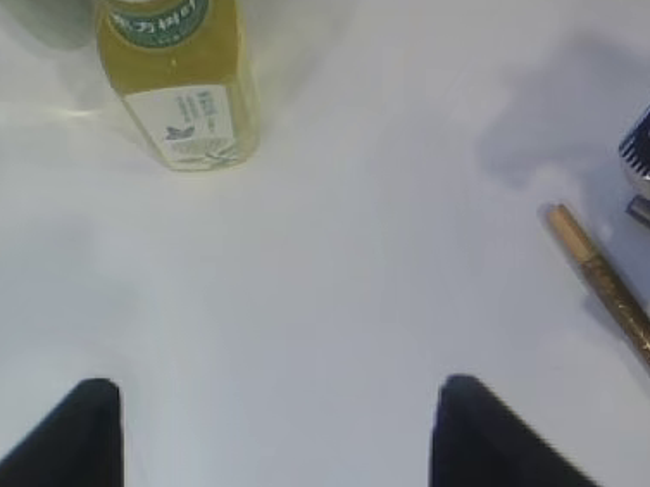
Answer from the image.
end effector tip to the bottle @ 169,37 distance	9.2 in.
